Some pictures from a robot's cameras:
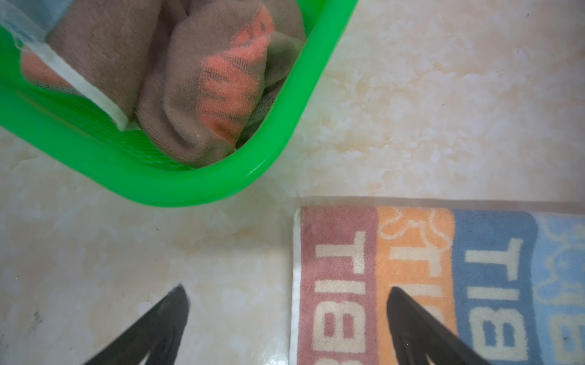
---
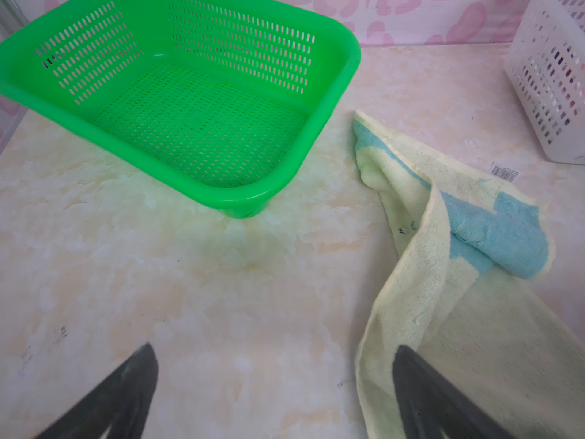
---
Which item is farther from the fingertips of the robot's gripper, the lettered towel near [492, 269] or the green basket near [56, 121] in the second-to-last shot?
The lettered towel.
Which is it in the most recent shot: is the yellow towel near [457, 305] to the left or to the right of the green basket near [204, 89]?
Right.
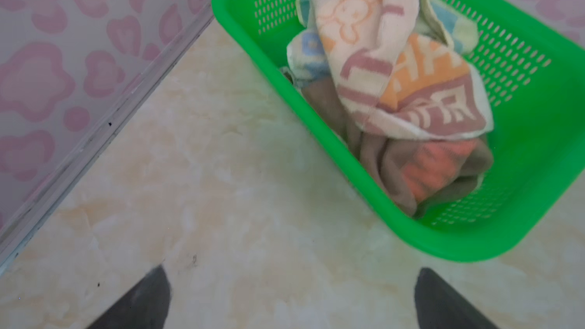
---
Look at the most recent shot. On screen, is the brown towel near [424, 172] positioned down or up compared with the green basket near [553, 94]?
Down.
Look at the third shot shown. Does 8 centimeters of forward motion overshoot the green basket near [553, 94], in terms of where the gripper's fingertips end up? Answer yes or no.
No.
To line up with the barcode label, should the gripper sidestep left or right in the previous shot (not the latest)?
Right.
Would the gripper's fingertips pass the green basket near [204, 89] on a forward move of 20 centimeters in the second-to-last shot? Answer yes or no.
No.
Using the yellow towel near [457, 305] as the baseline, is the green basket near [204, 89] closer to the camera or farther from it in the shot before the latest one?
Farther.
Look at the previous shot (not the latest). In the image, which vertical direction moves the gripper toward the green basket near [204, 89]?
Up.
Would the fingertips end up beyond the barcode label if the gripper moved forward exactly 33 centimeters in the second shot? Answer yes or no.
Yes.
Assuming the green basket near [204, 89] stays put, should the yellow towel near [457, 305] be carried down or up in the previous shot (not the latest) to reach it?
Up.
